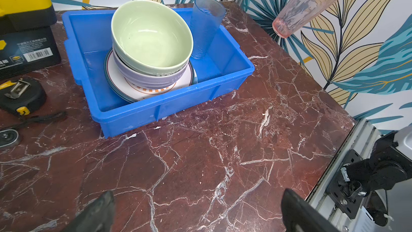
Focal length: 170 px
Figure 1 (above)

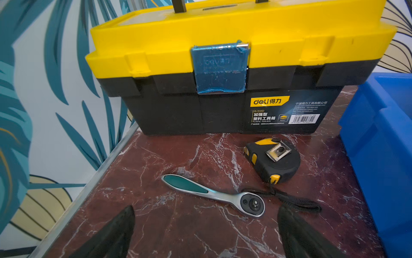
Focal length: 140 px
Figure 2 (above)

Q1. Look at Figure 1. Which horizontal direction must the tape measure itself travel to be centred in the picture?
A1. Right

